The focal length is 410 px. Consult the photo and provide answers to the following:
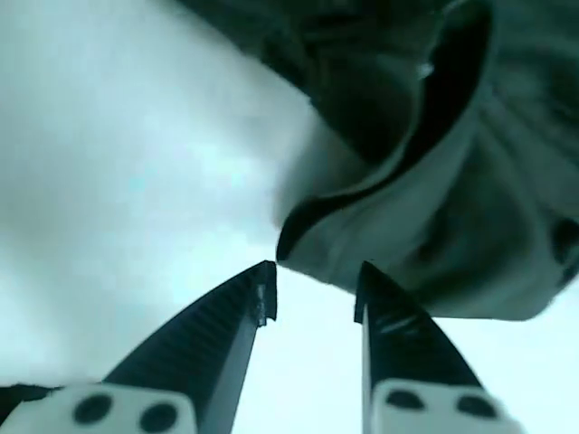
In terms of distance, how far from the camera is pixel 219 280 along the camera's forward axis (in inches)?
6.75

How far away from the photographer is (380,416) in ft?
0.235

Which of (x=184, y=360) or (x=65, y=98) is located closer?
(x=184, y=360)

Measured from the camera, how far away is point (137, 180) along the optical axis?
154 mm

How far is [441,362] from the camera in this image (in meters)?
0.087

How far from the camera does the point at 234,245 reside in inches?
6.47

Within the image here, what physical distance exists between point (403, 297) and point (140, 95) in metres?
0.109

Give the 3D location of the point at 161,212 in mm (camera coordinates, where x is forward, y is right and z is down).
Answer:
(159, -54, -2)

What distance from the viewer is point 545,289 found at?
0.525 ft

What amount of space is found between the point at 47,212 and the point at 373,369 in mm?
140

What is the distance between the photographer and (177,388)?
80 millimetres

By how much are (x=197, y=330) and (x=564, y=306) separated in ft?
0.504

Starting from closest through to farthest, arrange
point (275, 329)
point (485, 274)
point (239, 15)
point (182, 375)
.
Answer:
point (182, 375) < point (239, 15) < point (485, 274) < point (275, 329)

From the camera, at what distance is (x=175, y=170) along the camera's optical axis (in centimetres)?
15.2

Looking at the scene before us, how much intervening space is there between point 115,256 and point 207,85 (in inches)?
3.16

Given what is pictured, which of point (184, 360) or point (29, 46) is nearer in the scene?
point (184, 360)

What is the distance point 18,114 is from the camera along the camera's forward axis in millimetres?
145

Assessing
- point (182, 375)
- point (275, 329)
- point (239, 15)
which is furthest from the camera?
point (275, 329)

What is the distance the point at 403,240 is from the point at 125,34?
12.0 centimetres

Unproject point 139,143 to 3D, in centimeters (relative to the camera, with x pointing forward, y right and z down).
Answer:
(14.8, -5.8, -2.7)

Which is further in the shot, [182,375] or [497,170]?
[497,170]

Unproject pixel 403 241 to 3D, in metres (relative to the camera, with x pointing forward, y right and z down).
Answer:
(0.155, 0.040, 0.009)

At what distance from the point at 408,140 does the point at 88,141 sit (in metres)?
0.114
